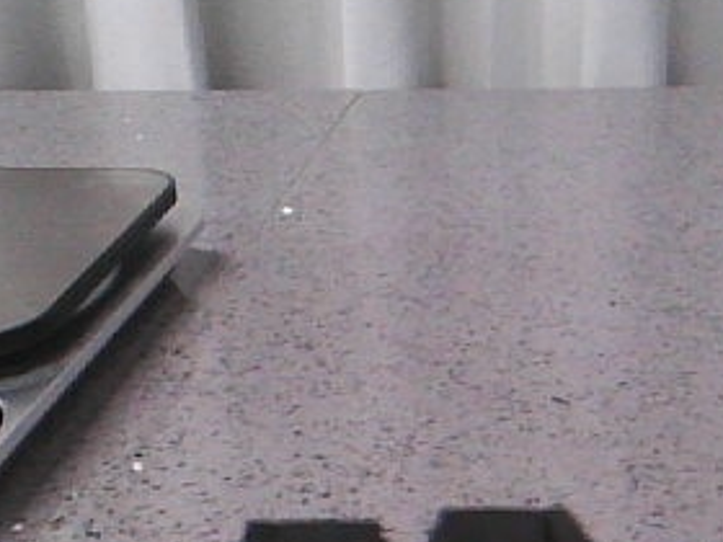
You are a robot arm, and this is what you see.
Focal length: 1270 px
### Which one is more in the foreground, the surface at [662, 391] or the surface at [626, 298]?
surface at [662, 391]

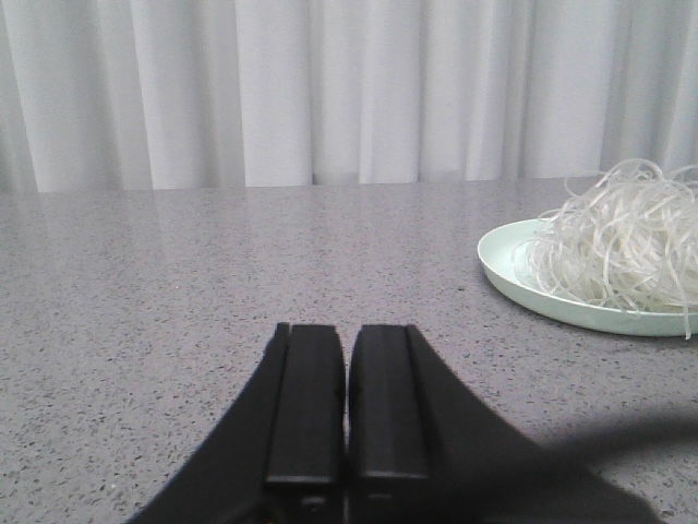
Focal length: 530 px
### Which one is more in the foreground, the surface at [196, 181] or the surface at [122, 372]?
surface at [122, 372]

